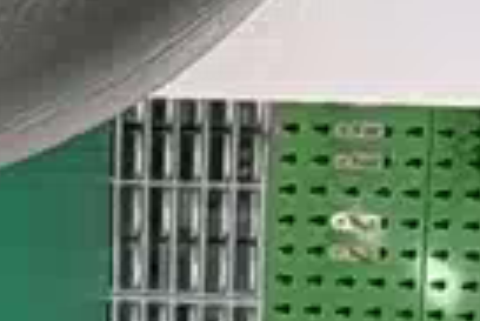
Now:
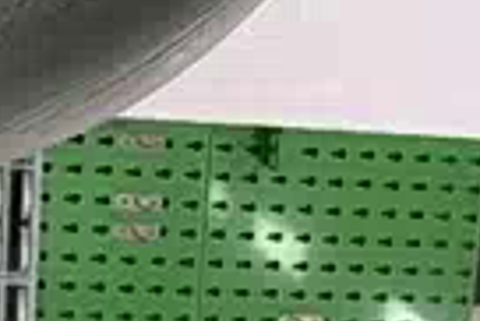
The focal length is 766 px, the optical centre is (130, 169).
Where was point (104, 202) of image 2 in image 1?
[319, 223]
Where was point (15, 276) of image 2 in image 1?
[243, 298]
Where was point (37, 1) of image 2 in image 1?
moved
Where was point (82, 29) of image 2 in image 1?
moved
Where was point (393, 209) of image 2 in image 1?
out of view
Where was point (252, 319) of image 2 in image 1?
out of view
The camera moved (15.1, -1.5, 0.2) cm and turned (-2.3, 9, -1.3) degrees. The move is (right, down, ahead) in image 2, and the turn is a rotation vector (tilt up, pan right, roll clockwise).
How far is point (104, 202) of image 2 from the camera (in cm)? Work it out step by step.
In image 1: (319, 223)
Lens distortion: small
With the camera's turn undone = (319, 223) rotated by (2.3, -9, 1.3) degrees = (194, 194)
Disparity in x = 194 - 104 = 90 px
Pixels from centre = 194 - 130 = 64 px
Depth = (focal length · move right - pixels from centre · move ahead) / disparity = (766 · 15.1 - 64 · 0.2) / 90 = (11566.6 - 12.8) / 90 = 11553.8 / 90 = 128.4 cm
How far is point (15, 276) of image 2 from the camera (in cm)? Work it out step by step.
In image 1: (243, 298)
Lens distortion: small
With the camera's turn undone = (243, 298) rotated by (2.3, -9, 1.3) degrees = (119, 266)
Disparity in x = 119 - 15 = 104 px
Pixels from centre = 119 - 130 = -11 px
Depth = (focal length · move right - pixels from centre · move ahead) / disparity = (766 · 15.1 - (-11) · 0.2) / 104 = (11566.6 - (-2.2)) / 104 = 11568.8 / 104 = 111.2 cm
